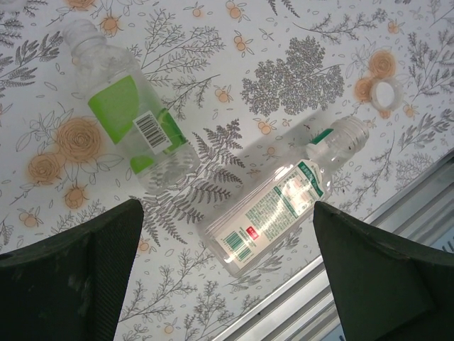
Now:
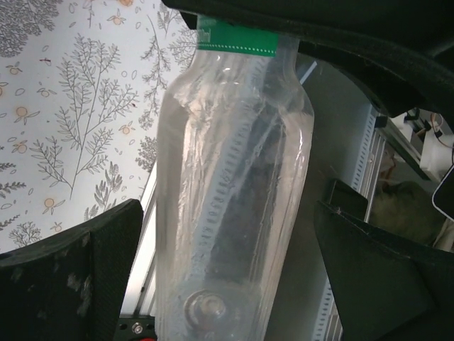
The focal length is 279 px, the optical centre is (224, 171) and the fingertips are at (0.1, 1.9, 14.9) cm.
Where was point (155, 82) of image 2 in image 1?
[370, 183]
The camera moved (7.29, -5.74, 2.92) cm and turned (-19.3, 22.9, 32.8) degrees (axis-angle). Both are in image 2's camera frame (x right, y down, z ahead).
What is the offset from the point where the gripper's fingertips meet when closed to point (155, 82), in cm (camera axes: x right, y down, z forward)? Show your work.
In image 1: (370, 183)
Lens distortion: small
Without the rotation = (370, 183) rotated by (19.3, -22.9, -32.8) degrees = (216, 45)
Parallax in x = 216 − 155 = 61 px
Pixels from centre = 216 − 224 = -8 px
Depth = (focal length × move right − pixels from centre × move ahead) / parallax = (279 × 7.29 − (-8) × 2.92) / 61 = (2033.91 − (-23.36)) / 61 = 2057.27 / 61 = 33.7 cm
Right of the camera = (x − centre x) × depth / focal length = (155 − 224) × 33.7 / 279 = -8.3 cm
Down from the camera = (y − centre y) × depth / focal length = (82 − 171) × 33.7 / 279 = -10.8 cm
Offset = (right, down, depth) − fingertips = (-8.3, -10.8, 33.7) − (0.1, 1.9, 14.9) = (-8.4, -12.7, 18.8) cm
Between the fingers? no
